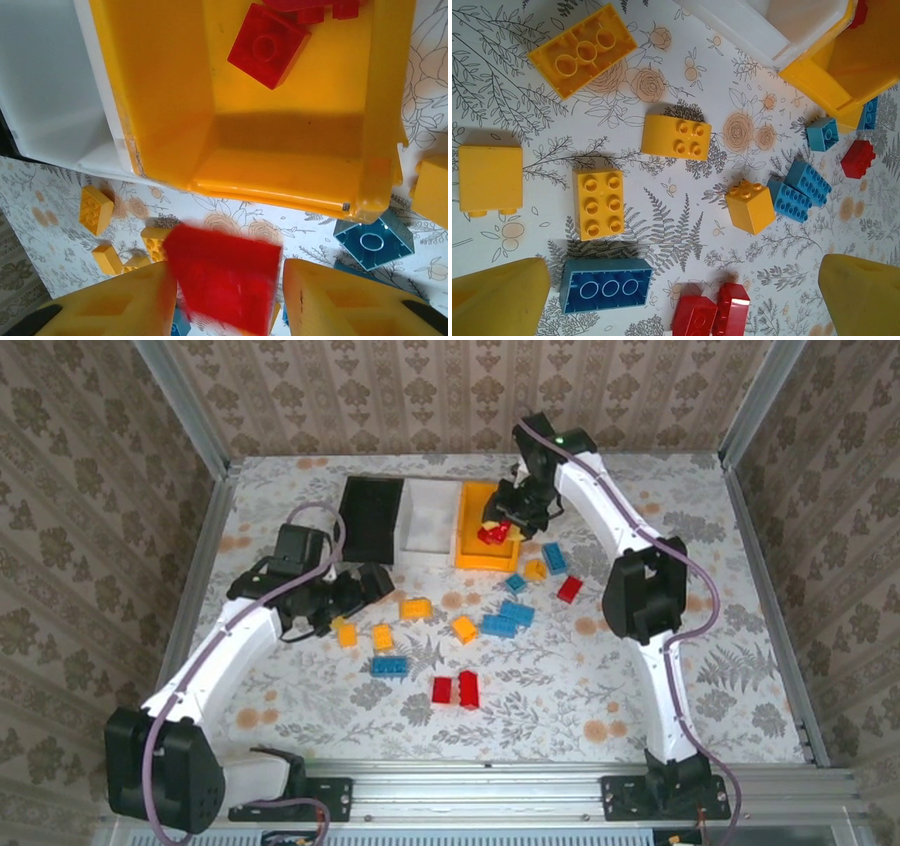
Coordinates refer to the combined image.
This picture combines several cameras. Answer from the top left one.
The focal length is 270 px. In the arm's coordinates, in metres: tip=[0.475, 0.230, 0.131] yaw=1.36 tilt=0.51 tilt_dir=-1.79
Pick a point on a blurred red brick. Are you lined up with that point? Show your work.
Blurred red brick: at (224, 277)
Spot straight below the gripper: (229, 271)
Gap right in the picture ≈ -0.002 m
Gap up in the picture ≈ 0.000 m
Picture right, in the arm's axes = (cos(yaw), sin(yaw)) = (cos(1.36), sin(1.36)) = (0.209, 0.978)
Picture up, in the arm's axes = (-sin(yaw), cos(yaw)) = (-0.978, 0.209)
Move = gap right · picture right + gap up · picture up = -0.002 · (0.209, 0.978) + 0.000 · (-0.978, 0.209) = (0.000, -0.002) m
Target = tip + move = (0.475, 0.230) + (0.000, -0.002) = (0.475, 0.228) m
Length of the move = √(0.000² + (-0.002)²) = 0.002 m
Lined up (within 0.02 m)? 0.002 < 0.02, so yes
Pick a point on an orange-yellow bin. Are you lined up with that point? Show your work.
Orange-yellow bin: at (295, 160)
Spot straight below the gripper: (229, 271)
Gap right in the picture ≈ -0.007 m (measured parallel to the ground, though from here the point appears right of the landing spot)
Gap up in the picture ≈ 0.001 m
Picture right, in the arm's axes = (cos(yaw), sin(yaw)) = (cos(1.36), sin(1.36)) = (0.209, 0.978)
Picture up, in the arm's axes = (-sin(yaw), cos(yaw)) = (-0.978, 0.209)
Move = gap right · picture right + gap up · picture up = -0.007 · (0.209, 0.978) + 0.001 · (-0.978, 0.209) = (-0.002, -0.007) m
Target = tip + move = (0.475, 0.230) + (-0.002, -0.007) = (0.473, 0.223) m
Length of the move = √((-0.002)² + (-0.007)²) = 0.007 m
Lined up (within 0.02 m)? 0.007 < 0.02, so yes
